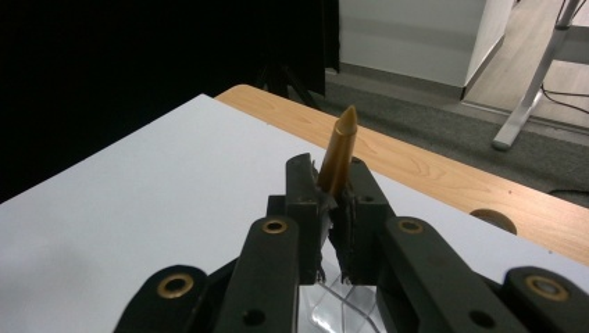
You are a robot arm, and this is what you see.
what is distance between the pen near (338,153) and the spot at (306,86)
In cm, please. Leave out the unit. 152.6
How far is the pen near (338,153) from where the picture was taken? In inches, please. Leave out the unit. 3.2
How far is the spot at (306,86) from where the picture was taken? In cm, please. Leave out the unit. 155.2
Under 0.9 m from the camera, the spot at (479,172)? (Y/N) Y
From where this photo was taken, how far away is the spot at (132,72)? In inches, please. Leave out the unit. 39.8
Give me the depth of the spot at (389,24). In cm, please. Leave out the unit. 154.4
